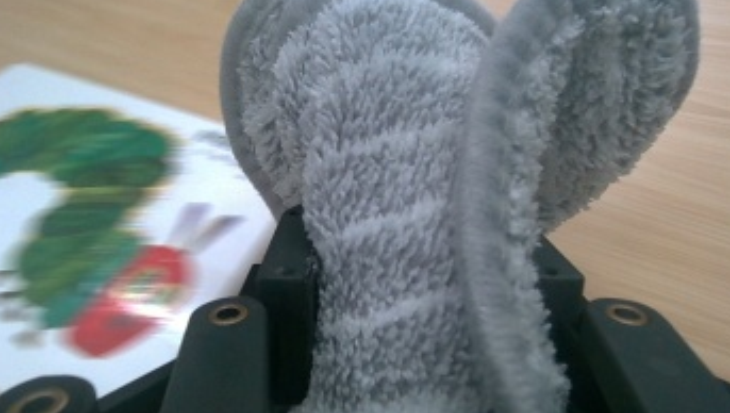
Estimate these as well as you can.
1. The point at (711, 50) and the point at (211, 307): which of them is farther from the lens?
the point at (711, 50)
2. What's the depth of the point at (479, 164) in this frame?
6.9 cm
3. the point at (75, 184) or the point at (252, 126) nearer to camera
the point at (252, 126)
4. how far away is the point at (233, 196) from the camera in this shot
17.7 cm
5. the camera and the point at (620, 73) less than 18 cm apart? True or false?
true
